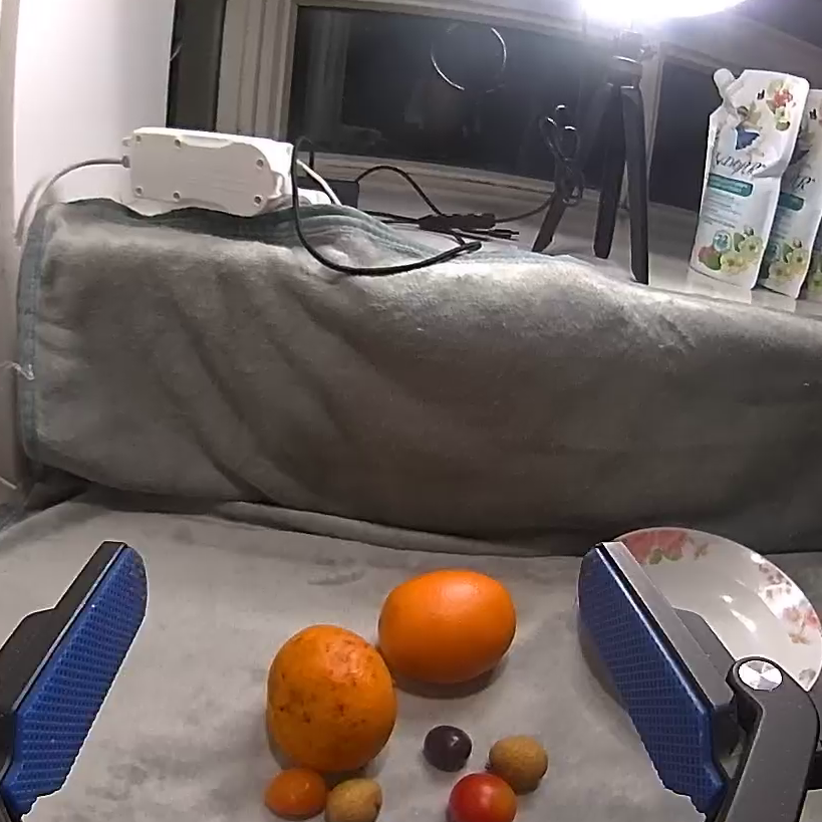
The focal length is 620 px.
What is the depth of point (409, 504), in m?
0.424
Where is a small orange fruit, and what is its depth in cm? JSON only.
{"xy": [450, 621], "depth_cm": 29.7}
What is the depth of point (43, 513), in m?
0.396
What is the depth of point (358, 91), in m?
1.064
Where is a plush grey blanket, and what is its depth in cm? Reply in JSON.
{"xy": [505, 394], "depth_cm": 37.6}
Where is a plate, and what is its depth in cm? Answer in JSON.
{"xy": [745, 598], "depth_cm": 36.1}
